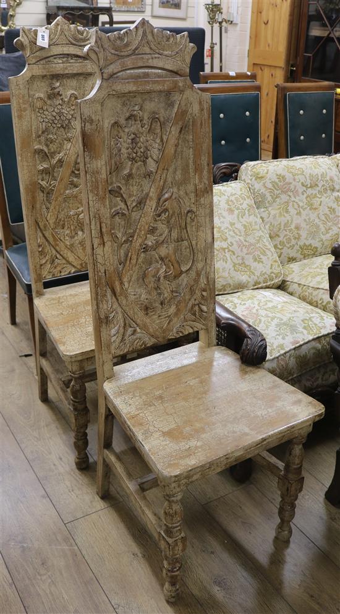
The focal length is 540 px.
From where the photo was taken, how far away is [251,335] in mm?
1526

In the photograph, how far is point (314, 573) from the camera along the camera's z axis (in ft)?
4.66

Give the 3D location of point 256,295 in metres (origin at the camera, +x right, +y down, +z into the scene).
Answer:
(0.32, -0.04, 2.00)

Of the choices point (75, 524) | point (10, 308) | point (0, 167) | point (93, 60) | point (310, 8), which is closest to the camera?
point (93, 60)

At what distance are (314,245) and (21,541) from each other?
1618 millimetres

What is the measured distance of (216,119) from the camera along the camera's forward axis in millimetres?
2641

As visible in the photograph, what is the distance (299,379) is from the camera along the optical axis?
184cm

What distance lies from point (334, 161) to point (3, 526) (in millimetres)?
2007

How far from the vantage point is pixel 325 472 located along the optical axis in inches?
69.2

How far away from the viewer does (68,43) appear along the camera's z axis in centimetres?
171

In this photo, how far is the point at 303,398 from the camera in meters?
1.36

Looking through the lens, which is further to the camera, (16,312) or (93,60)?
(16,312)

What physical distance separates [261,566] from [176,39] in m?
1.37

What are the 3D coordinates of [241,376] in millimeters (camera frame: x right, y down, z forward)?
(192, 188, 1444)

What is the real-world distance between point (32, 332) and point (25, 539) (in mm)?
906

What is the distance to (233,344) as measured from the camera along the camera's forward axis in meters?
1.68

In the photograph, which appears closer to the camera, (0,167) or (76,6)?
(0,167)

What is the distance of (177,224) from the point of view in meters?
1.42

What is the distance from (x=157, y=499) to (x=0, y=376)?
980 mm

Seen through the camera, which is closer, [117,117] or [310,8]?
[117,117]

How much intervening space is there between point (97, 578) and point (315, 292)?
1281 mm

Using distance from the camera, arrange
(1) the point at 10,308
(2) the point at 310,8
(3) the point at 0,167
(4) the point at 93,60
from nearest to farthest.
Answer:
1. (4) the point at 93,60
2. (3) the point at 0,167
3. (1) the point at 10,308
4. (2) the point at 310,8

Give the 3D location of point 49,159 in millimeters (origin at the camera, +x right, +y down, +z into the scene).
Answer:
(-400, -487, 1777)
